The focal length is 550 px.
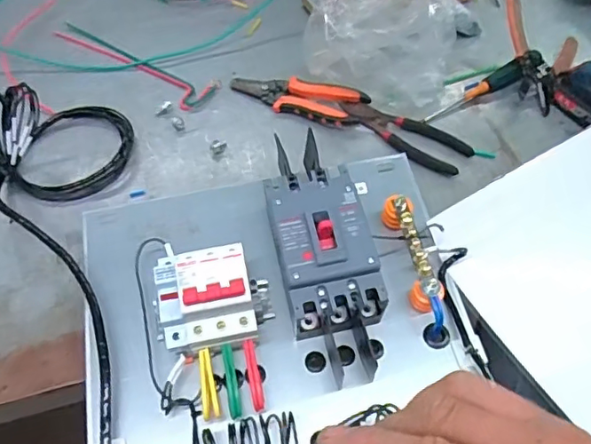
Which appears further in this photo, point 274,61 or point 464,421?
point 274,61

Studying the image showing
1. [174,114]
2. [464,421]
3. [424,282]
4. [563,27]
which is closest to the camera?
[464,421]

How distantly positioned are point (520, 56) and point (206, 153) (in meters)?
0.383

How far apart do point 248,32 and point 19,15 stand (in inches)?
12.80

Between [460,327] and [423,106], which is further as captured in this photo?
[423,106]

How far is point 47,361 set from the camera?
46.5cm

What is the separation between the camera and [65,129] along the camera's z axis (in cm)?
62.9

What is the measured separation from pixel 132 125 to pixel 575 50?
55.4cm

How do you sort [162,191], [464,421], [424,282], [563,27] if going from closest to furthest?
1. [464,421]
2. [424,282]
3. [162,191]
4. [563,27]

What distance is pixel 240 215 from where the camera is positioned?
0.514m

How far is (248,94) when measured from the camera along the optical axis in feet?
2.175

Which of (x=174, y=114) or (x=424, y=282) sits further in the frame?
(x=174, y=114)

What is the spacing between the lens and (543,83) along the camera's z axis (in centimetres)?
64.3

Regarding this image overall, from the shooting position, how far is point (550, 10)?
74.3cm

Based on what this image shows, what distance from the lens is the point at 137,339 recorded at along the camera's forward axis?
47.2 centimetres

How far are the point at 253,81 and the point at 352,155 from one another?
0.552 ft

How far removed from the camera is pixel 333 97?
0.640m

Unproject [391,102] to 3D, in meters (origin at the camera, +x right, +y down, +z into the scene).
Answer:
(0.110, -0.136, 0.622)

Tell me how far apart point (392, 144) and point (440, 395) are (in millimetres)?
395

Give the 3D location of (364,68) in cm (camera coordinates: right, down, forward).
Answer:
(8.0, -17.9, 63.8)

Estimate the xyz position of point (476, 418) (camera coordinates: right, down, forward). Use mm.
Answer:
(77, 83, 231)

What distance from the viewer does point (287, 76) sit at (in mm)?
669

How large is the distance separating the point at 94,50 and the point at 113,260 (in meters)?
0.349
